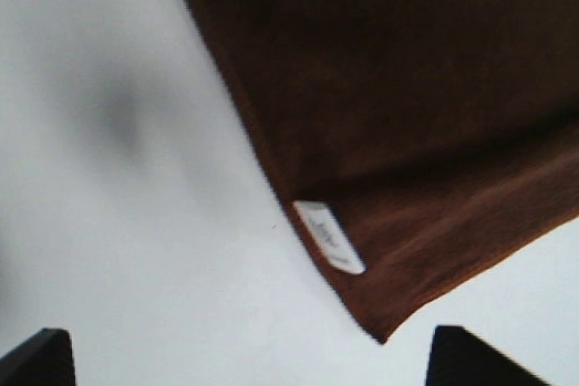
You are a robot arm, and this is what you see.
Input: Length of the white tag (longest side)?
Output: Around 3.5 centimeters.
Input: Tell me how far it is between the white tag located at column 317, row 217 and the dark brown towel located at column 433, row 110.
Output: Around 5.6 centimeters.
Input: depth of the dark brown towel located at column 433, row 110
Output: Around 19.6 centimeters.
